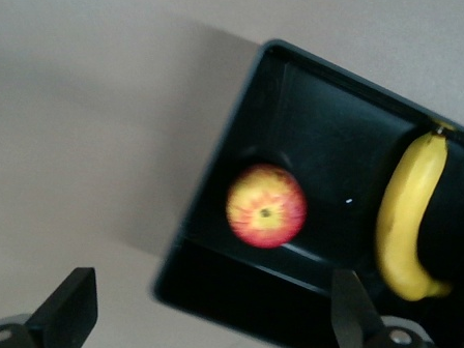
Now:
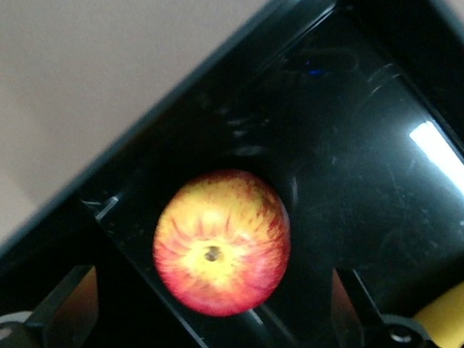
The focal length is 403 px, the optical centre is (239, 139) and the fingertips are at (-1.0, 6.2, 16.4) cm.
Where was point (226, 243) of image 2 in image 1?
[269, 203]
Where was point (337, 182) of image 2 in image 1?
[308, 144]
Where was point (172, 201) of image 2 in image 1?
[228, 198]
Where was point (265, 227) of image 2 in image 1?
[285, 186]
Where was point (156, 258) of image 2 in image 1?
[235, 231]
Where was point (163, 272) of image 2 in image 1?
[242, 236]
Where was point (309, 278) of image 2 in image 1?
[320, 202]
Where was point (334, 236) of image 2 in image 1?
[321, 173]
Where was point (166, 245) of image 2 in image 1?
[238, 221]
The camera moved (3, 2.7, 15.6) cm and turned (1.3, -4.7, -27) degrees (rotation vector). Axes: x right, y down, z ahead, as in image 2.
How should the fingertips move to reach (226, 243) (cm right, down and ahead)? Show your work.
Match in image 1: (269, 203)
Lens distortion: small
With the camera's turn undone = (269, 203) rotated by (-1.3, 4.7, 27) degrees = (267, 227)
Shift in x = 267 − 226 = 41 px
Pixels from centre = 267 − 239 = 28 px
Depth = (focal length × move right − pixels from centre × move ahead) / shift = (403 × 3 − 28 × 15.6) / 41 = (1209 − 436.8) / 41 = 772.2 / 41 = 18.8 cm
Right of the camera = (x − centre x) × depth / focal length = (226 − 239) × 18.8 / 403 = -0.6 cm
Down from the camera = (y − centre y) × depth / focal length = (243 − 139) × 18.8 / 403 = 4.9 cm
From the fingertips = (right, down, depth) − fingertips = (-0.6, 4.9, 18.8) − (-1.0, 6.2, 16.4) = (0.4, -1.3, 2.4) cm
Between the fingers? no
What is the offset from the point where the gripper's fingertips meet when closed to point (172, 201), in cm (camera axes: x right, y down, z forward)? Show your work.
Match in image 1: (228, 198)
Lens distortion: small
With the camera's turn undone = (228, 198) rotated by (-1.3, 4.7, 27) degrees = (232, 203)
Shift in x = 232 − 172 = 60 px
Pixels from centre = 232 − 239 = -7 px
Depth = (focal length × move right − pixels from centre × move ahead) / shift = (403 × 3 − (-7) × 15.6) / 60 = (1209 − (-109.2)) / 60 = 1318.2 / 60 = 22.0 cm
Right of the camera = (x − centre x) × depth / focal length = (172 − 239) × 22.0 / 403 = -3.7 cm
Down from the camera = (y − centre y) × depth / focal length = (201 − 139) × 22.0 / 403 = 3.4 cm
From the fingertips = (right, down, depth) − fingertips = (-3.7, 3.4, 22.0) − (-1.0, 6.2, 16.4) = (-2.7, -2.8, 5.6) cm
Between the fingers? no
